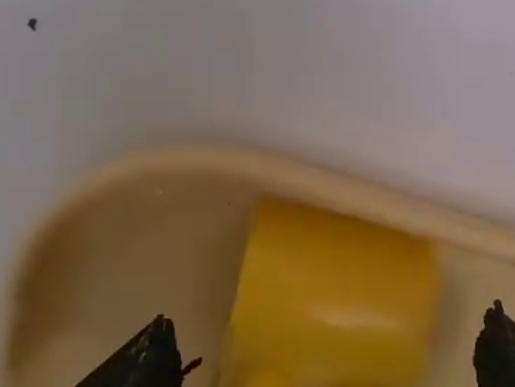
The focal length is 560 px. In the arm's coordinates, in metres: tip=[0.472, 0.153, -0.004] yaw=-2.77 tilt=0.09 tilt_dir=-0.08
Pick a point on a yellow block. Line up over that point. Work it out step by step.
Yellow block: pixel (336, 292)
Where the gripper would land: (319, 349)
Offset right in the picture ≈ 0.002 m
Offset up in the picture ≈ 0.017 m
Picture right, in the arm's axes = (cos(yaw), sin(yaw)) = (cos(-2.77), sin(-2.77)) = (-0.932, -0.363)
Picture up, in the arm's axes = (-sin(yaw), cos(yaw)) = (0.363, -0.932)
Move = offset right × picture right + offset up × picture up = 0.002 × (-0.932, -0.363) + 0.017 × (0.363, -0.932) = (0.004, -0.017) m
New position = tip + move = (0.472, 0.153) + (0.004, -0.017) = (0.476, 0.136) m
Distance to move = √(0.004² + (-0.017)²) = 0.017 m
Already lined up (within 0.02 m)? 0.017 < 0.02, so yes
